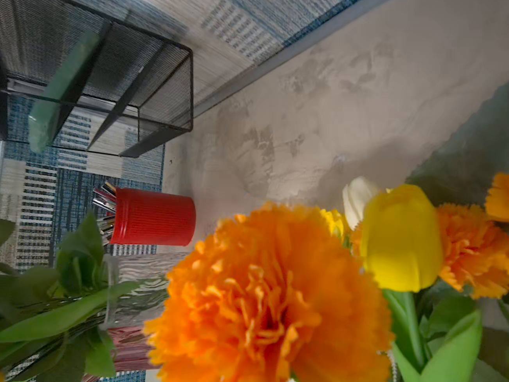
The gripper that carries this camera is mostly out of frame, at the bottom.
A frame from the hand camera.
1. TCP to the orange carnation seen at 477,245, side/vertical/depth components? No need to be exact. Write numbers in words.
ten centimetres to the right, then two centimetres up, then four centimetres forward
